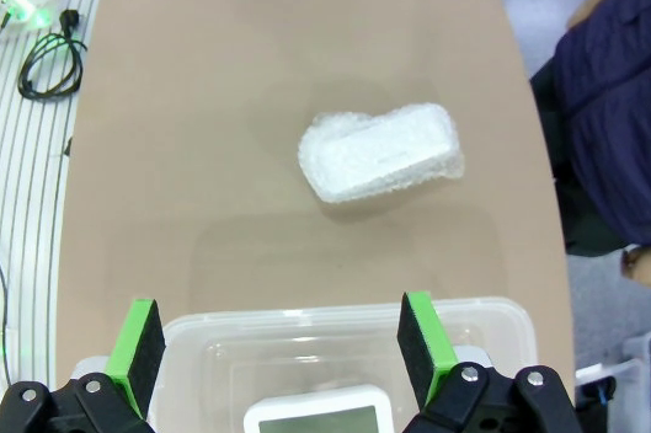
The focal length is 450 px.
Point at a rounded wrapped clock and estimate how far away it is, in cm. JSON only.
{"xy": [383, 153], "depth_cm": 40.9}
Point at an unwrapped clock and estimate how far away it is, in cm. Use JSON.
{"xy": [319, 422], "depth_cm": 36.9}
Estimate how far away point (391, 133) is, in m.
0.411
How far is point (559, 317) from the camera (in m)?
0.407
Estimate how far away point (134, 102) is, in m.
0.560
